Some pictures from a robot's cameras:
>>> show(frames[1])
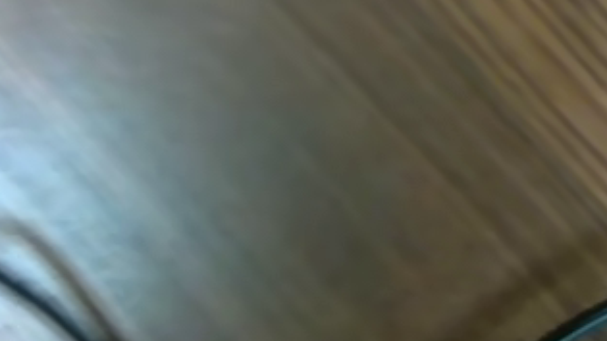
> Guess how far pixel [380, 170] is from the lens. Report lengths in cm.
11.8 cm
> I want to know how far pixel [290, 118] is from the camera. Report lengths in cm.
12.3 cm
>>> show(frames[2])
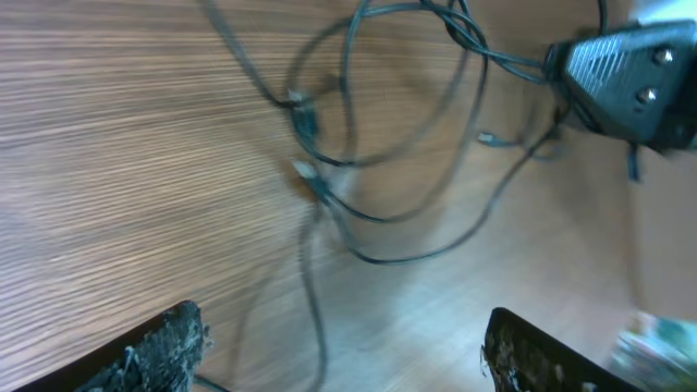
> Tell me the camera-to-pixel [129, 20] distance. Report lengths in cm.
17.9 cm
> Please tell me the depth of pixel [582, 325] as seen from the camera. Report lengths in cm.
55.4 cm
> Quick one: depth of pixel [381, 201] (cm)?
28.7 cm
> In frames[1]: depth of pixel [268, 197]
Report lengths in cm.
12.4 cm
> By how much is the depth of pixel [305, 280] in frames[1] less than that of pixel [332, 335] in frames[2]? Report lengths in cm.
13.6 cm
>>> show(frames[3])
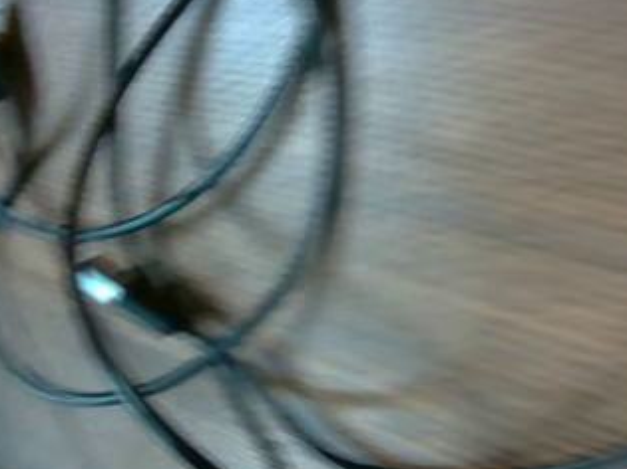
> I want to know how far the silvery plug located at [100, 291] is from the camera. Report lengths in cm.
17.8 cm
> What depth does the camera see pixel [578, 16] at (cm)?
11.4 cm
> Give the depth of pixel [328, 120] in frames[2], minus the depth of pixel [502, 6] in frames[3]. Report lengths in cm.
13.5 cm
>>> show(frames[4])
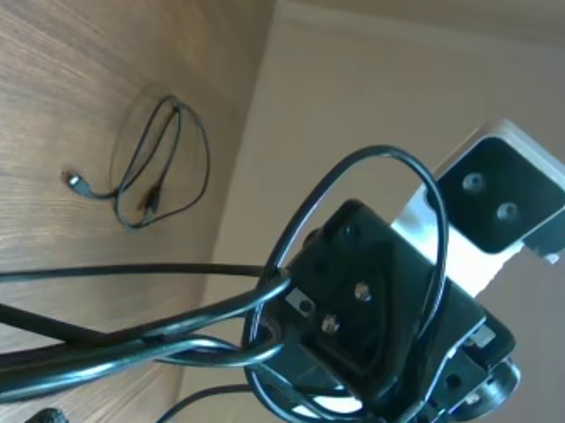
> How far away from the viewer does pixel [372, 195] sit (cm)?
91.3 cm
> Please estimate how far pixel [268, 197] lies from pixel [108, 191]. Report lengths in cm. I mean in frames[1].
3.3 cm
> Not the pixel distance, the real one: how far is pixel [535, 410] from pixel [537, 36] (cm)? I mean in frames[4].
57.5 cm
